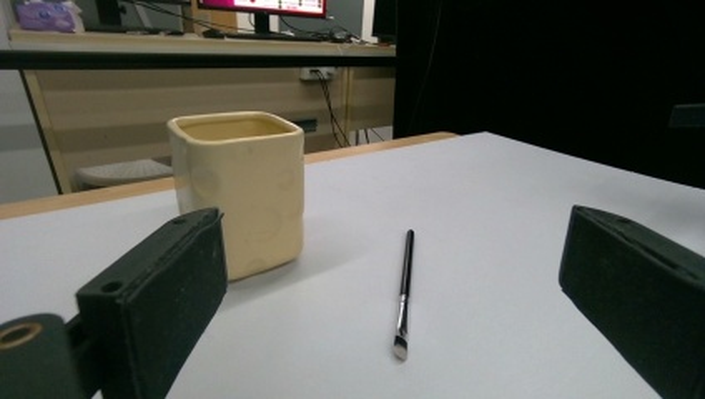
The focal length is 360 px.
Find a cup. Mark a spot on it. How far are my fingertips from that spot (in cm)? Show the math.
Where the fingertips would meet: pixel (386, 220), depth ≈ 11.2 cm
Cup: pixel (236, 148), depth ≈ 22.7 cm
Forward = object depth - fingertip depth = 22.7 - 11.2 = 11.5 cm
Right of the fingertips ≈ -8.3 cm
Down from the fingertips ≈ -3.8 cm
Straight-line distance = √(forward² + right² + down²) = √(11.5² + (-8.3)² + (-3.8)²) = 14.7 cm
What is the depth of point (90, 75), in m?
1.164
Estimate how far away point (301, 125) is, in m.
1.710
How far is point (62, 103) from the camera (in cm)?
114.3
